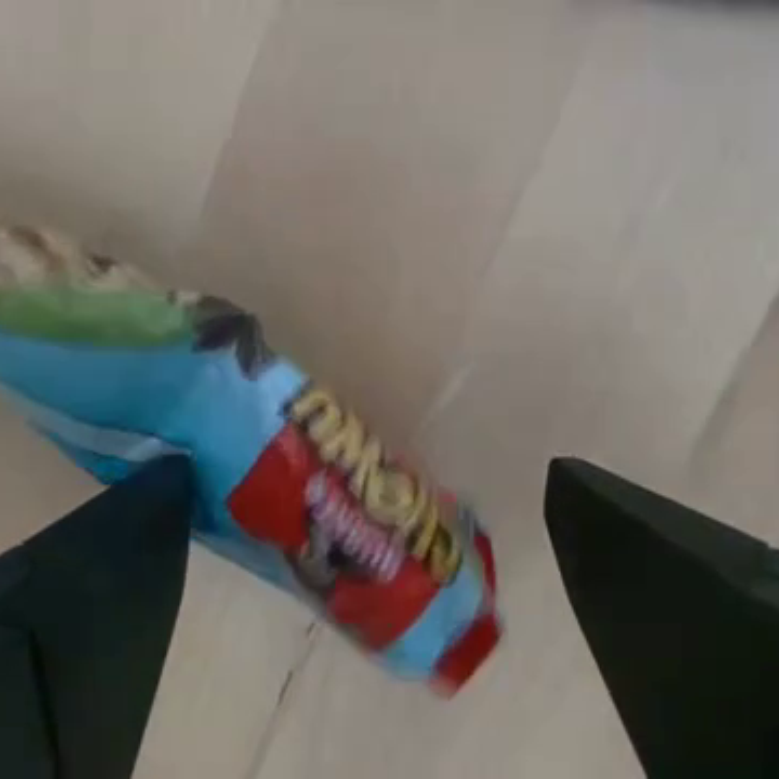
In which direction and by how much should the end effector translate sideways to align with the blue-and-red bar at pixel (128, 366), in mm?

34 millimeters left

